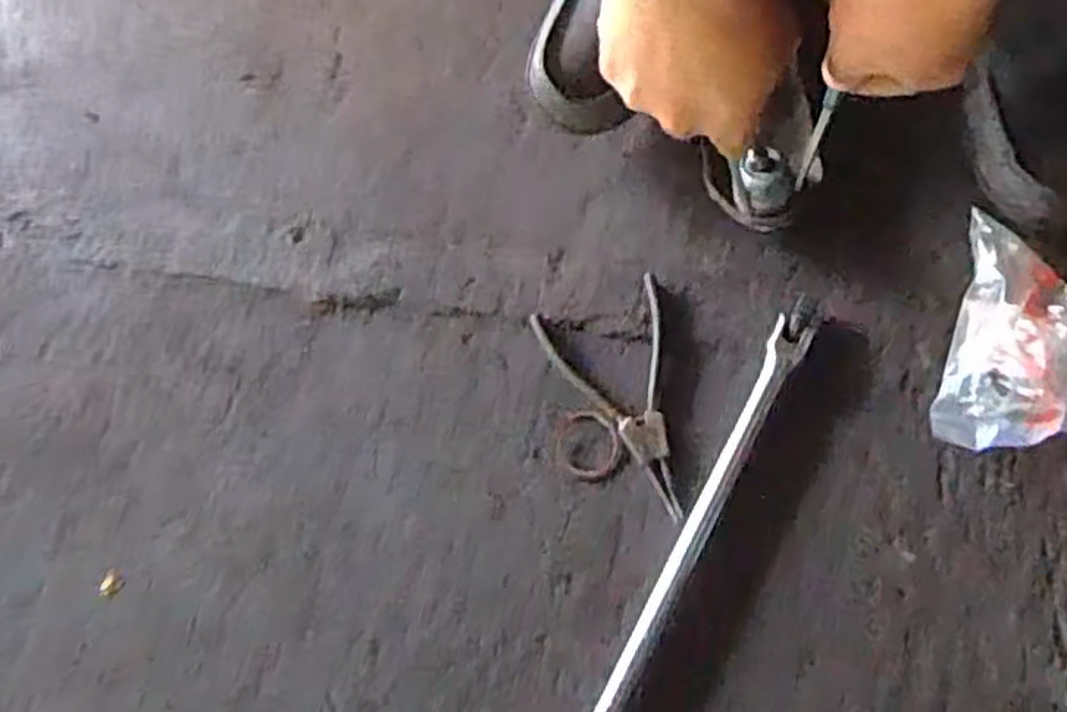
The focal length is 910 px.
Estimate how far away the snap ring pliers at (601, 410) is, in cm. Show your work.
Opposite edges: (647, 274), (675, 522)
Actual span across the view ≈ 17.2 cm
Span in the image = √((675 − 647)² + (522 − 274)²) = 250 px
Depth = focal length × actual span ÷ span in the image = 910 × 17.2 ÷ 250 = 62.6 cm
